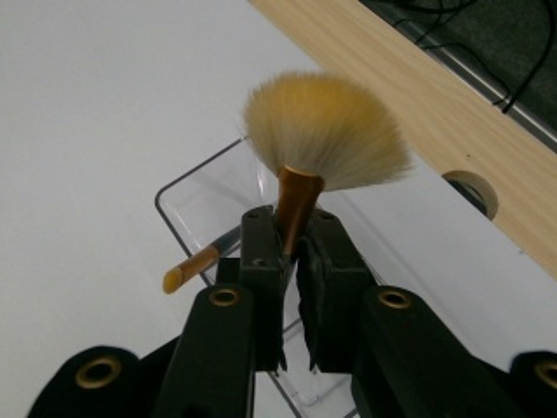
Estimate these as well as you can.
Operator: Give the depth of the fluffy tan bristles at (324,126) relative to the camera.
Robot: 8.3cm
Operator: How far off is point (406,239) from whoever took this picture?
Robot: 27.3cm
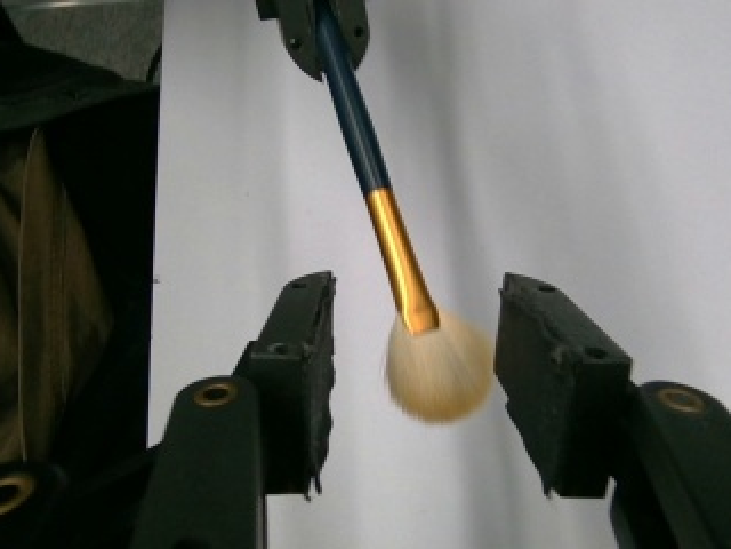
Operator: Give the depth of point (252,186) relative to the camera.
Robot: 24.1cm
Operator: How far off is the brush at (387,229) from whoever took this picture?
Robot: 11.6cm
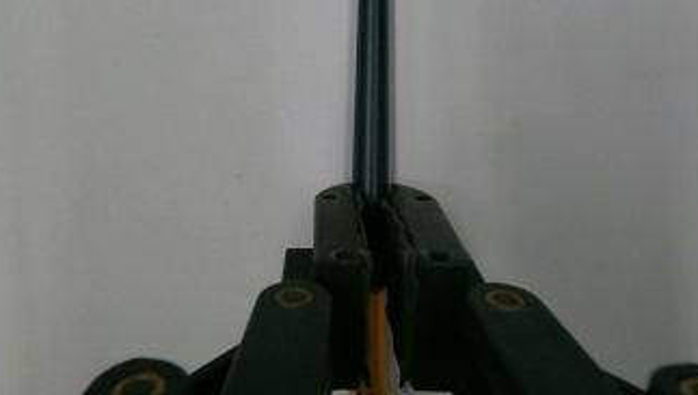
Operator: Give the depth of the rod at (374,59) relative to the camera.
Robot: 10.1cm
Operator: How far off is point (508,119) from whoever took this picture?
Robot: 11.1cm
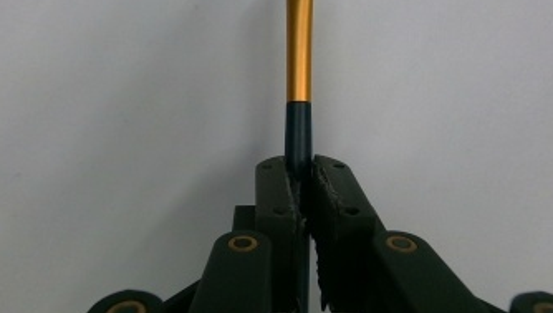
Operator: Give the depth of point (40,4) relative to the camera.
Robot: 12.9cm
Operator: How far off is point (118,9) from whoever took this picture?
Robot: 12.9cm
